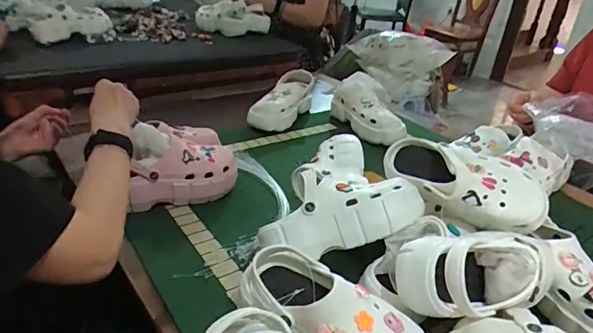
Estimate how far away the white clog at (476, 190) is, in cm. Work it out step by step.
Opposite edges: (383, 165), (549, 208)
Physical size ~ 26.9 cm
Size in pixels = sqrt((549 - 383)**2 + (208 - 165)**2) = 171 px
Focal length ~ 440 px
Distance = focal length * physical size / size in pixels = 440 * 26.9 / 171 = 69.2 cm
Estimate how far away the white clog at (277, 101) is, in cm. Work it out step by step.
Opposite edges: (255, 128), (312, 73)
Physical size ~ 22.5 cm
Size in pixels = sqrt((312 - 255)**2 + (128 - 73)**2) = 79 px
Distance = focal length * physical size / size in pixels = 440 * 22.5 / 79 = 125.3 cm
